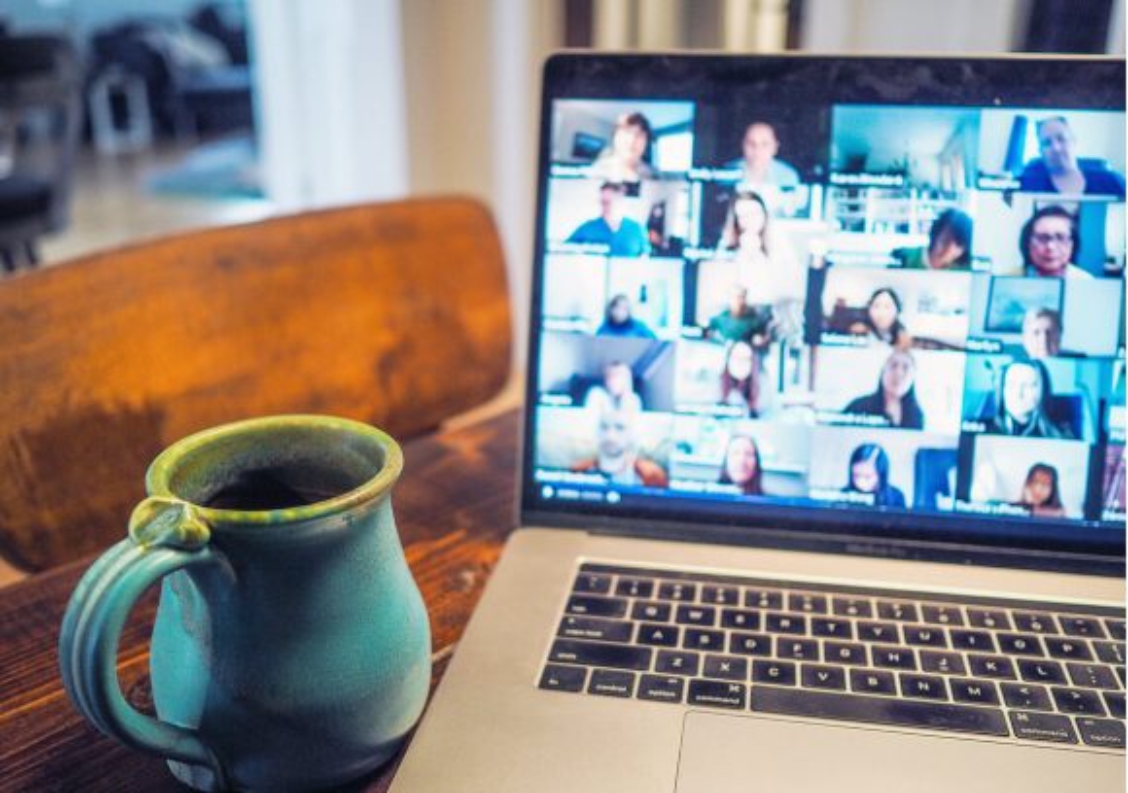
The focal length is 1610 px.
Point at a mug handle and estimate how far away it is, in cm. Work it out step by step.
Position in the image: (109, 613)
Endpoints: (121, 741), (152, 496)
Size in the image = sqrt((152 - 121)^2 + (741 - 496)^2) = 247 px
True size: about 7.6 cm
Depth = focal length * true size / size in the image = 1610 * 7.6 / 247 = 49.5 cm
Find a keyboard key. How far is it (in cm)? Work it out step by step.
Position in the image: (880, 710)
Endpoints: (753, 696), (1006, 725)
Size in the image = sqrt((1006 - 753)^2 + (725 - 696)^2) = 255 px
True size: about 9.2 cm
Depth = focal length * true size / size in the image = 1610 * 9.2 / 255 = 58.1 cm
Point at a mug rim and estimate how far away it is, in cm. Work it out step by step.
Position in the image: (286, 514)
Endpoints: (146, 475), (401, 465)
Size in the image = sqrt((401 - 146)^2 + (475 - 465)^2) = 255 px
True size: about 8.4 cm
Depth = focal length * true size / size in the image = 1610 * 8.4 / 255 = 53.0 cm
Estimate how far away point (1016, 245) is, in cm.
66.5
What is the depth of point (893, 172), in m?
0.67
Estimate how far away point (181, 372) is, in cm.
86.7
